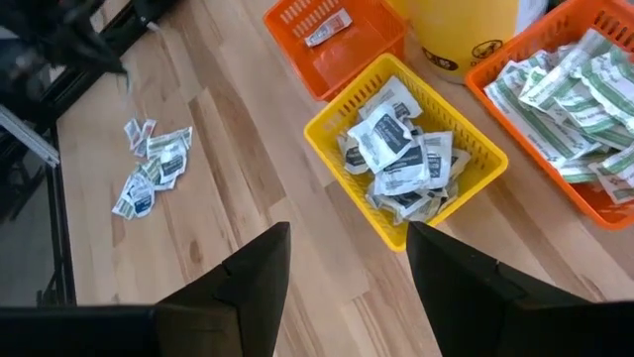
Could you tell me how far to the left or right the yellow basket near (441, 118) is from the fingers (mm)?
97 mm right

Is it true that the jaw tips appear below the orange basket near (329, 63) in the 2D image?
Yes

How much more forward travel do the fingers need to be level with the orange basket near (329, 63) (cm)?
About 32.8 cm

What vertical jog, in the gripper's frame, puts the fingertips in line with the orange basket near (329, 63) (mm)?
50 mm up

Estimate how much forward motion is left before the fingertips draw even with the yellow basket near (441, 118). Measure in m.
About 0.195 m

